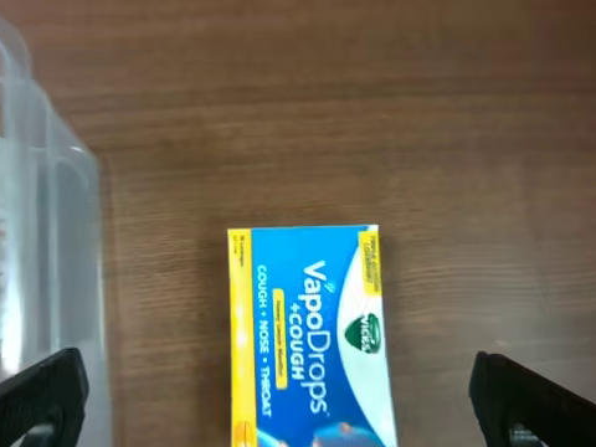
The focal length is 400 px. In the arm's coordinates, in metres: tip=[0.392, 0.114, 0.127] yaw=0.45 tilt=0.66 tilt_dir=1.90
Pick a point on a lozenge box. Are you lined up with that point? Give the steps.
Lozenge box: at (311, 376)
Where the gripper would land if lowered straight down: (270, 342)
Error right in the picture ≈ 0.020 m
Error up in the picture ≈ -0.016 m
Picture right, in the arm's axes = (cos(yaw), sin(yaw)) = (cos(0.45), sin(0.45)) = (0.900, 0.435)
Picture up, in the arm's axes = (-sin(yaw), cos(yaw)) = (-0.435, 0.900)
Move = error right × picture right + error up × picture up = 0.020 × (0.900, 0.435) + (-0.016) × (-0.435, 0.900) = (0.025, -0.006) m
Goal = tip + move = (0.392, 0.114) + (0.025, -0.006) = (0.417, 0.108) m
Length of the move = √(0.025² + (-0.006)²) = 0.026 m
Lined up (within 0.02 m)? 0.026 ≥ 0.02, so no
